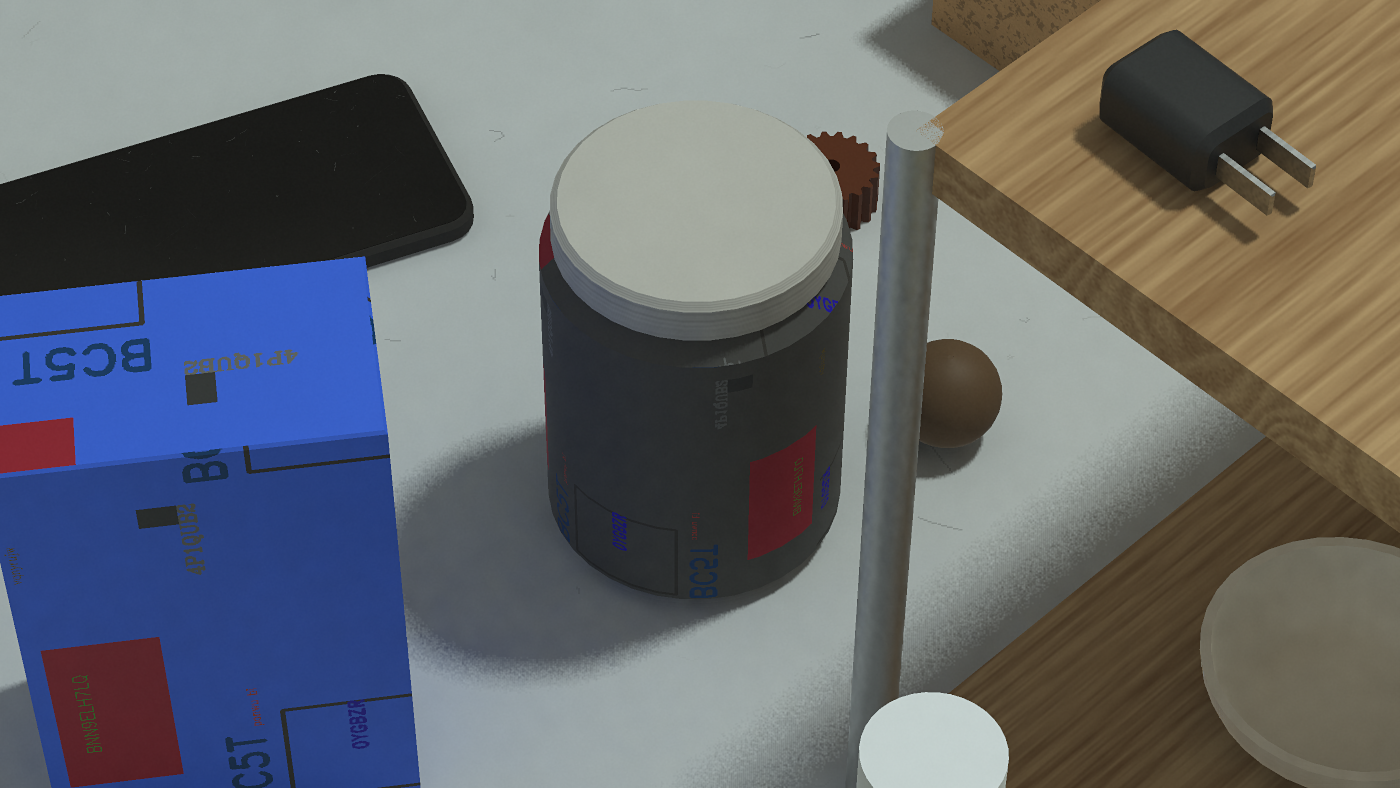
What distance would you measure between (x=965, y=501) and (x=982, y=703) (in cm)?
8.6

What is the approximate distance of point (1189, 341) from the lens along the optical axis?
768mm

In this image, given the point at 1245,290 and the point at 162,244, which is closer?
the point at 1245,290

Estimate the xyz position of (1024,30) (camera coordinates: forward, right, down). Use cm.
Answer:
(115.9, 10.4, -11.7)

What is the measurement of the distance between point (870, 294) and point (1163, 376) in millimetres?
94

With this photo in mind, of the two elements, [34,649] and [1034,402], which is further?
[1034,402]

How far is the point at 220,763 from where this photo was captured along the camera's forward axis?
966mm

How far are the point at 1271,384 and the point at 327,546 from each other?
26.3 centimetres

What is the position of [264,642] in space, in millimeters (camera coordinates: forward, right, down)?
(929, -112, 64)

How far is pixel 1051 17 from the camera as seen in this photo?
3.755 feet

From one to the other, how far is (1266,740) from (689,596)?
174mm

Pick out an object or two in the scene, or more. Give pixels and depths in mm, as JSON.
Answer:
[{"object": "jar", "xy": [695, 348], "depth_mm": 956}, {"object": "ball", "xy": [958, 394], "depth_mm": 1054}]

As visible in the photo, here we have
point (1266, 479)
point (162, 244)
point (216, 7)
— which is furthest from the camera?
point (216, 7)

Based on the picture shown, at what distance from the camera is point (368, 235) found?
1121 mm

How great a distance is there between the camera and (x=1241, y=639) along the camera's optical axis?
3.271ft

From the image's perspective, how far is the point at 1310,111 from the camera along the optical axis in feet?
2.65

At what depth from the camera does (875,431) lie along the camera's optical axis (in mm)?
875

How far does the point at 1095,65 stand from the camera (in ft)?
2.68
